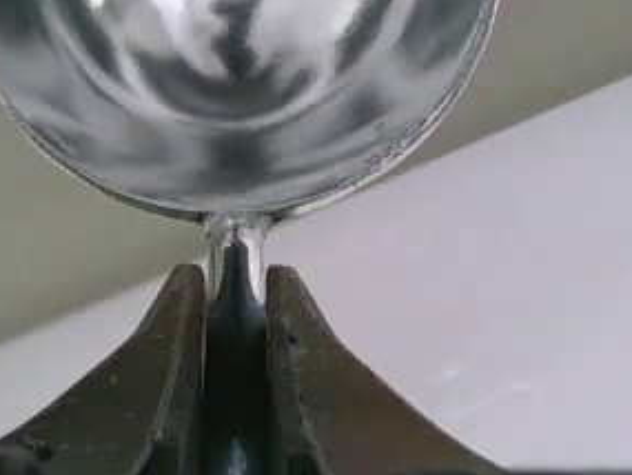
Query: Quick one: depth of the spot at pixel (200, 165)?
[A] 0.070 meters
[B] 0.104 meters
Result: [B]
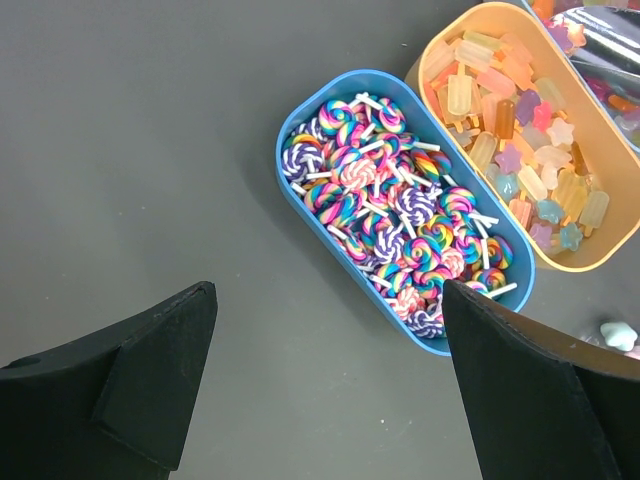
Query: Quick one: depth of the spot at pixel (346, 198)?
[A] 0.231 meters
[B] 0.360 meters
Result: [A]
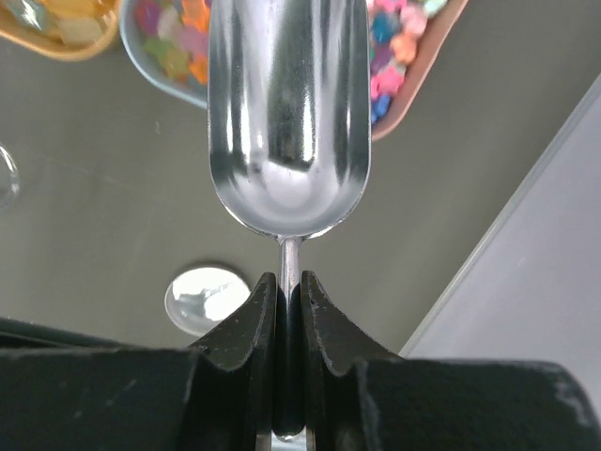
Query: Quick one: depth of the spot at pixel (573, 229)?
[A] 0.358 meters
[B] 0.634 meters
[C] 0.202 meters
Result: [A]
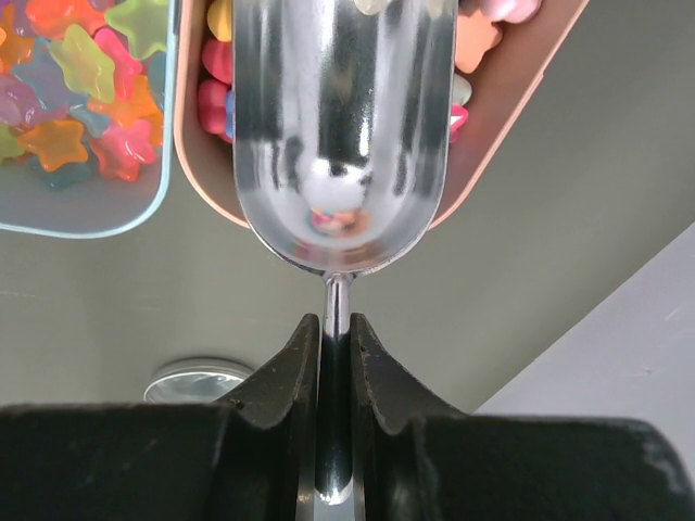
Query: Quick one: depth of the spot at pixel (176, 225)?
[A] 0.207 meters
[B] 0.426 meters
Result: [A]
